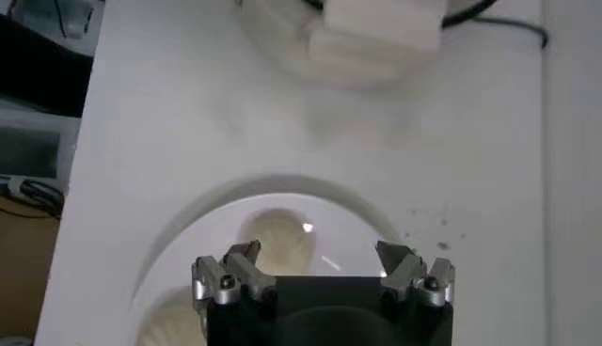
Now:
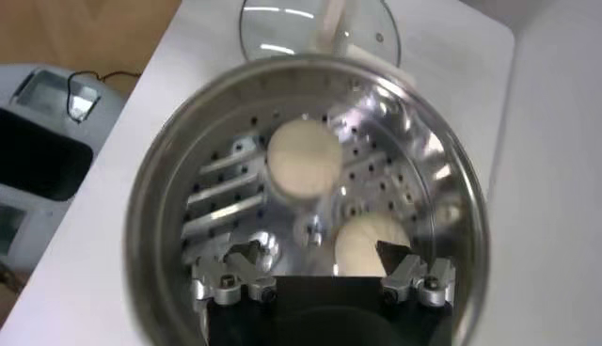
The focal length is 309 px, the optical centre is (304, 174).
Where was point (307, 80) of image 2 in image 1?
out of view
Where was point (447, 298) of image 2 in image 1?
on the gripper
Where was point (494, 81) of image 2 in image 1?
out of view
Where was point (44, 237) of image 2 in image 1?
hidden
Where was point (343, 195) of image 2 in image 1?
out of view
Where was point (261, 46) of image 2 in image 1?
out of view
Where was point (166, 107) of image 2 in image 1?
out of view
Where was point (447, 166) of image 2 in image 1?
out of view
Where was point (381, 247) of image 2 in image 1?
on the gripper
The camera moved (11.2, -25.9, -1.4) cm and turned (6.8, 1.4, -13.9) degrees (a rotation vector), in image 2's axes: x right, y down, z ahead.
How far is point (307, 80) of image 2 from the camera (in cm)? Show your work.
Match in image 1: out of view, so can't triangulate
Estimated depth ≈ 30.2 cm
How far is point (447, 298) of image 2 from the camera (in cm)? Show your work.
Match in image 1: it moves with the camera, so can't triangulate
Estimated depth ≈ 15.1 cm
